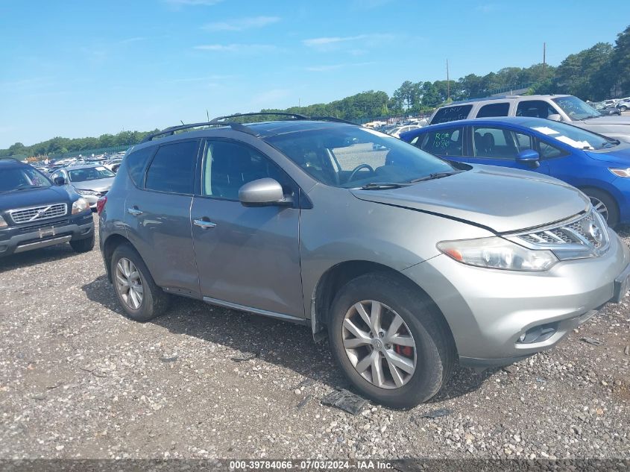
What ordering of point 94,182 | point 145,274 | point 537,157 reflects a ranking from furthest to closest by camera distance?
point 94,182, point 537,157, point 145,274

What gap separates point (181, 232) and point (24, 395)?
5.59ft

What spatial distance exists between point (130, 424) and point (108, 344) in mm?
1519

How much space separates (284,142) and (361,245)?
1.27 metres

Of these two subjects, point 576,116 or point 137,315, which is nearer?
point 137,315

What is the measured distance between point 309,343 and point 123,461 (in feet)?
5.74

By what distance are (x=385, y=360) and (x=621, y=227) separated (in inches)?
209

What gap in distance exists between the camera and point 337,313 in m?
3.29

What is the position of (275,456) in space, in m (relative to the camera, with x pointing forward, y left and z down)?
(2.88, 0.22, 1.24)

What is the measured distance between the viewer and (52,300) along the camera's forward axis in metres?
6.24

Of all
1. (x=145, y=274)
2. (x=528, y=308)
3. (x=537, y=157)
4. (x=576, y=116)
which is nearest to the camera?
(x=528, y=308)

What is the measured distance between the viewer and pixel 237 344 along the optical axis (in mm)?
4414

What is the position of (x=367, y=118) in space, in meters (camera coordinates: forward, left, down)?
(66.12, -6.81, -15.06)

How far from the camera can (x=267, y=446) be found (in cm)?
297

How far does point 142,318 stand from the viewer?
509 cm

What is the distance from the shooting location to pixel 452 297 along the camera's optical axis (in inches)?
109

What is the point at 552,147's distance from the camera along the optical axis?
6719 millimetres

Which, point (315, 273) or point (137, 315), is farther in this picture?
point (137, 315)

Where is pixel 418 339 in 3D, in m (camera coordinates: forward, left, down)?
(2.92, -0.59, 0.59)

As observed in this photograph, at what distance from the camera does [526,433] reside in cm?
286

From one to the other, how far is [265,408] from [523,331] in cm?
169

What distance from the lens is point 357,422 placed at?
10.2 feet

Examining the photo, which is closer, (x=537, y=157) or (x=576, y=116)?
(x=537, y=157)
